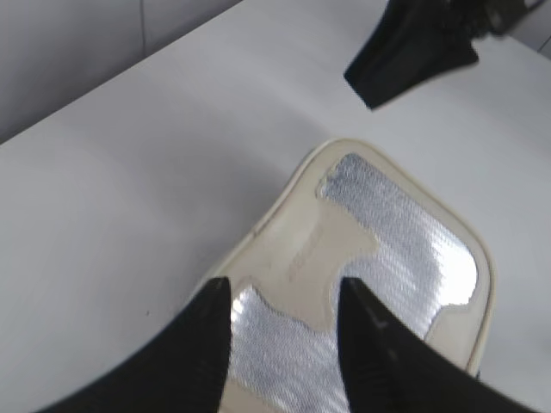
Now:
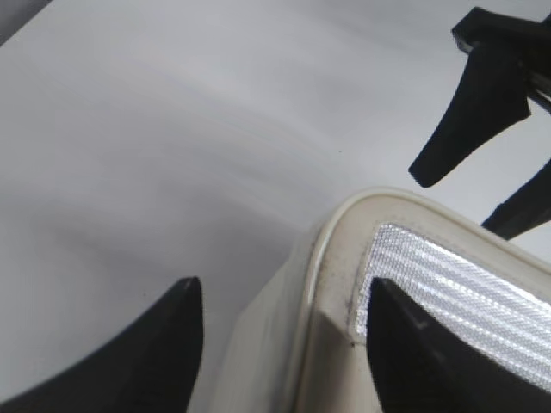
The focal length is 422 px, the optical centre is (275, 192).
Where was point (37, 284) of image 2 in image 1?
[144, 172]
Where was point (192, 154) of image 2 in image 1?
[258, 125]
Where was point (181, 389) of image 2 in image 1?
on the gripper
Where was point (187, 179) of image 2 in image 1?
[250, 139]
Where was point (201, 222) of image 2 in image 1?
[251, 166]
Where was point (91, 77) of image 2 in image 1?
[207, 65]
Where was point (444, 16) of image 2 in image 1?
[478, 79]
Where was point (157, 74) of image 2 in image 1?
[250, 72]
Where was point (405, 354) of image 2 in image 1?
on the gripper
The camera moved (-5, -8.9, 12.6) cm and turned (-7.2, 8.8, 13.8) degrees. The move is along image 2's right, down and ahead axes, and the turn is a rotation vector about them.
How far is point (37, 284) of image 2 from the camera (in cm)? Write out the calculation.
In image 1: (144, 172)
Lens distortion: small
Without the rotation = (144, 172) rotated by (7.2, -8.8, -13.8) degrees = (60, 158)
Parallax in y = 158 - 284 = -126 px
Pixels from centre = 158 - 192 = -34 px
Depth = (focal length * move down - pixels from centre * move ahead) / parallax = (422 * (-8.9) - (-34) * 12.6) / (-126) = (-3755.8 - (-428.4)) / (-126) = -3327.4 / (-126) = 26.4 cm
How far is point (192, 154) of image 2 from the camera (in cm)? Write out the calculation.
In image 1: (258, 125)
Lens distortion: small
Without the rotation = (258, 125) rotated by (7.2, -8.8, -13.8) degrees = (168, 82)
Parallax in y = 82 - 154 = -72 px
Pixels from centre = 82 - 192 = -110 px
Depth = (focal length * move down - pixels from centre * move ahead) / parallax = (422 * (-8.9) - (-110) * 12.6) / (-72) = (-3755.8 - (-1386)) / (-72) = -2369.8 / (-72) = 32.9 cm
